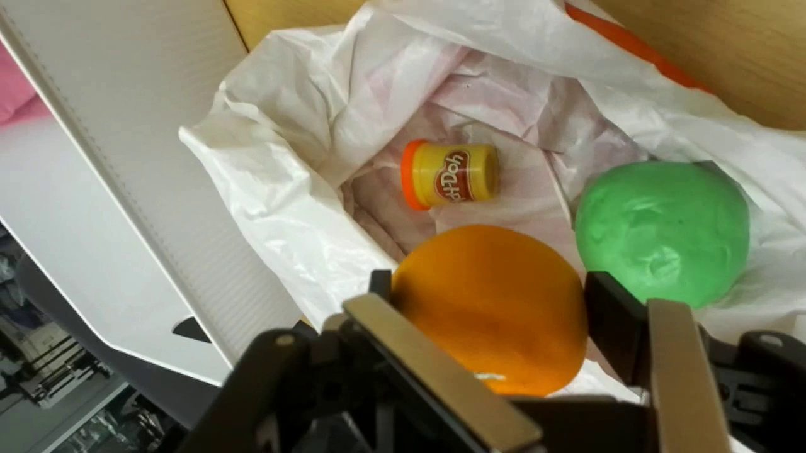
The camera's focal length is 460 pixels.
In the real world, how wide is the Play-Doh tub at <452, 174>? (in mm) 38 millimetres
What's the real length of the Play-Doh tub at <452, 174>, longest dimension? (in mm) 65 millimetres
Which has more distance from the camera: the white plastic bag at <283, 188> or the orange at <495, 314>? The white plastic bag
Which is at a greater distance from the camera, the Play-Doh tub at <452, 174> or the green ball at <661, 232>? The Play-Doh tub
